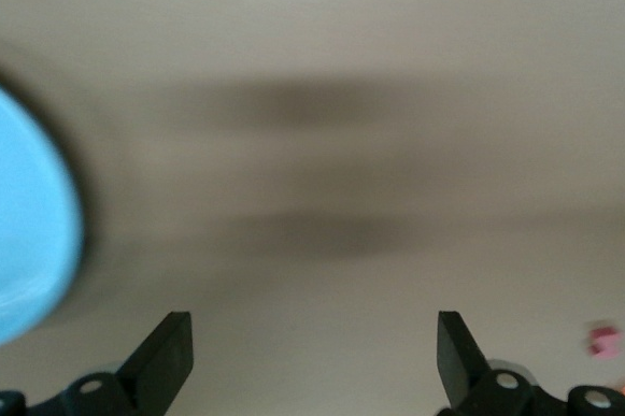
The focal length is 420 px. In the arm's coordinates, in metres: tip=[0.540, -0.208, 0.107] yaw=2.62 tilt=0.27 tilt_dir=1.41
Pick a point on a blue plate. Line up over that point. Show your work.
Blue plate: pixel (39, 214)
Spot straight below the gripper: (308, 199)
Error right in the image: about -0.159 m
Error up in the image: about 0.006 m, ignoring height (the point only appears below the landing spot because of the viewpoint)
Image right, in the arm's axes = (cos(yaw), sin(yaw)) = (cos(2.62), sin(2.62)) = (-0.867, 0.498)
Image up, in the arm's axes = (-sin(yaw), cos(yaw)) = (-0.498, -0.867)
Move = error right * image right + error up * image up = -0.159 * (-0.867, 0.498) + 0.006 * (-0.498, -0.867) = (0.135, -0.084) m
Goal = tip + move = (0.540, -0.208) + (0.135, -0.084) = (0.675, -0.292) m
Length of the move = sqrt(0.135^2 + (-0.084)^2) = 0.159 m
Lined up to begin with (within 0.02 m)? 0.159 >= 0.02, so no
